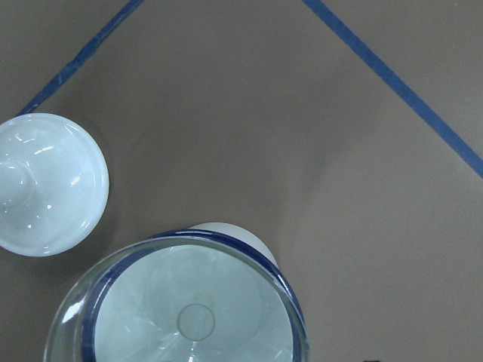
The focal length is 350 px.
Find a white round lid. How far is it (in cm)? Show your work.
Location: (54, 179)
Edge pixels: (54, 115), (54, 253)
Span in pixels = 253 − 115 = 138 px
Physical span ≈ 10.1 cm
Depth = focal length × physical span / span in pixels = 350 × 10.1 / 138 = 25.6 cm
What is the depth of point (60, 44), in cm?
27.3
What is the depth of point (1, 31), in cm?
27.5
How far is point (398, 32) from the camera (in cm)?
25.9
